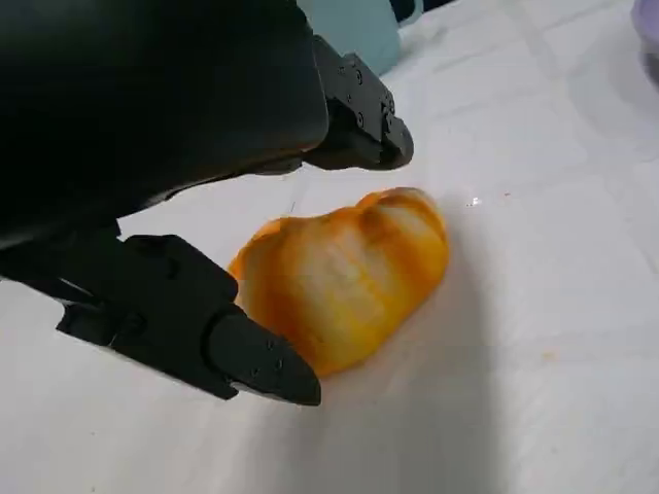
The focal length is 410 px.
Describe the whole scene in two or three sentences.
A black gripper reaches in from the left over a white surface, with its two fingers on either side of a rounded orange and cream object that looks like a piece of bread. Part of a light blue item is visible at the top, and the edge of a light purple item shows in the upper right corner. The white surface has a few small specks and soft shadows on it.

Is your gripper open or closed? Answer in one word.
Open

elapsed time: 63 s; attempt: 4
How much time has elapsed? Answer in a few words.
63 seconds

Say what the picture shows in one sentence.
The picture shows a black robotic gripper positioned around an orange and cream bread-like object on a white surface.

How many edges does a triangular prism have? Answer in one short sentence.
A triangular prism has nine edges.

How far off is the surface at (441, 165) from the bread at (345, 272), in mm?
125 mm

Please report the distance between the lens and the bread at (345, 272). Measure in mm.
148 mm

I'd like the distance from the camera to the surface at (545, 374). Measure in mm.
133 mm

